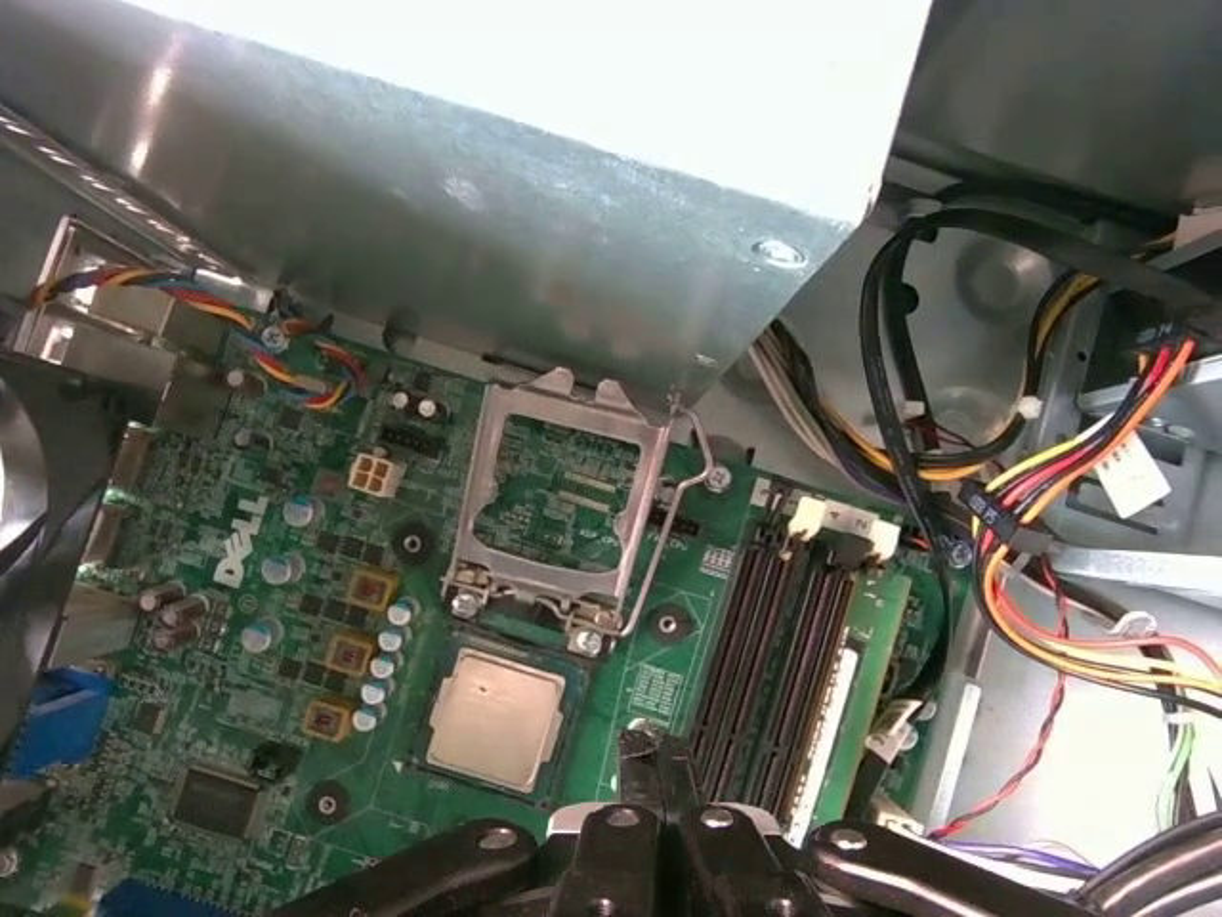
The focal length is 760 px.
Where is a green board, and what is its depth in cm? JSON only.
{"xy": [226, 698], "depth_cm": 20.9}
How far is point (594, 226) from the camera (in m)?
0.100
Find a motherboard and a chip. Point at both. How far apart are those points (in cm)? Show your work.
Motherboard: at (316, 711), depth: about 20.3 cm
Chip: at (218, 803), depth: about 20.5 cm
Gap across the image: about 3.8 cm
Depth gap = 20.5 - 20.3 = 0.2 cm
Distance = sqrt(gap across the image^2 + depth gap^2) = sqrt(3.8^2 + 0.2^2) = 3.8 cm
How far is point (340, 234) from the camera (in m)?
0.142
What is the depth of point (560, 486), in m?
0.217
